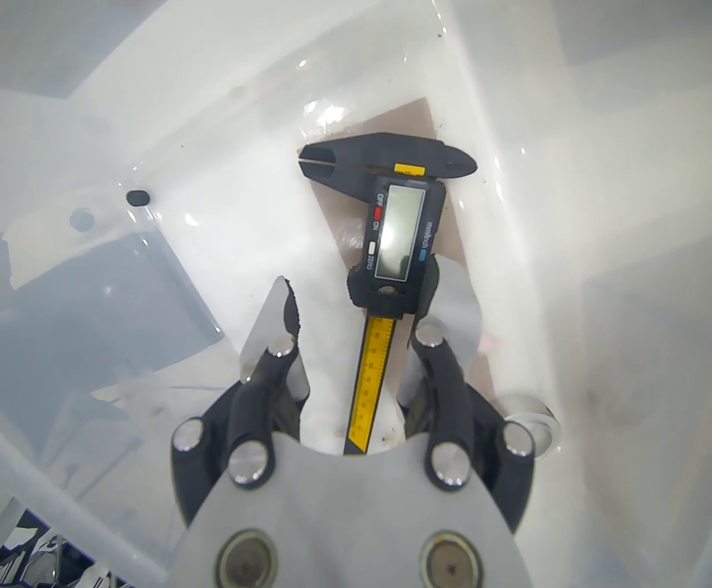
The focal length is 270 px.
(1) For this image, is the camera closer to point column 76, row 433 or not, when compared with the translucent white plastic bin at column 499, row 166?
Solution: no
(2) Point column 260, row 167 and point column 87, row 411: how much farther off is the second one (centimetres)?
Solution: 6.6 centimetres
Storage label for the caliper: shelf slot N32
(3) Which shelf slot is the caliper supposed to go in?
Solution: The caliper goes in shelf slot N32.
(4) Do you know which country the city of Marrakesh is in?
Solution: Marrakesh is in Morocco.
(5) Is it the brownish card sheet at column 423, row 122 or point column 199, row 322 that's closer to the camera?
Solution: the brownish card sheet at column 423, row 122
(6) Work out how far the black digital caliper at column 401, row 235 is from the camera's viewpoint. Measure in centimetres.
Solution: 11.1 centimetres
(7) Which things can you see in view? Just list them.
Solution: Digital caliper, brownish sheet, whitish bin, small black object, round metallic object
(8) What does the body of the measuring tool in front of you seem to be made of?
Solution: It seems to be made of black plastic.
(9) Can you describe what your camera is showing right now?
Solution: My open gripper is reaching over a black digital caliper with a yellow scale, which lies on a brownish sheet inside a whitish bin.
